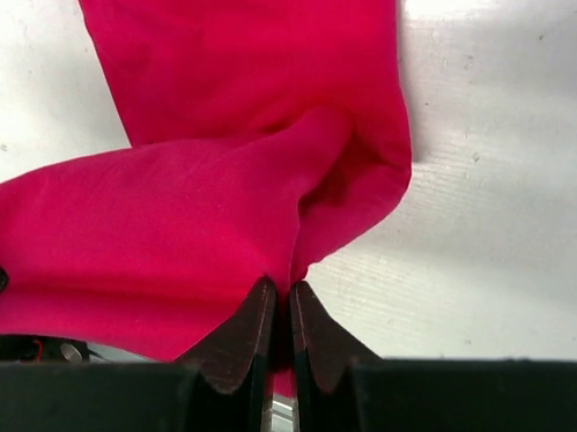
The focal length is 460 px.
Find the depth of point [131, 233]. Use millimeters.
187 millimeters

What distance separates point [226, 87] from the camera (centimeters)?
30 centimeters

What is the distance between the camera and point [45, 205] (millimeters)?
212 millimeters

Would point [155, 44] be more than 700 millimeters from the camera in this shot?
no

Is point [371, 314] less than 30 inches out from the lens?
yes

